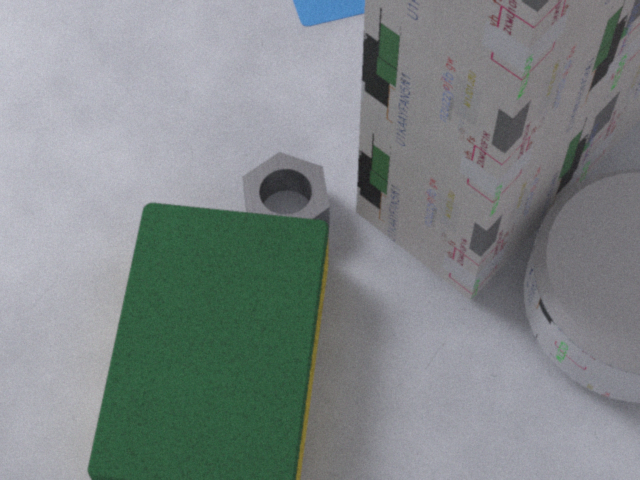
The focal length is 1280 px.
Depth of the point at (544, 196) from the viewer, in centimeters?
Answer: 48.2 centimeters.
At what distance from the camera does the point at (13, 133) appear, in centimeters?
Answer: 53.2 centimeters.
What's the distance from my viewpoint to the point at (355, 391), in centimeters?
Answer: 47.7 centimeters.
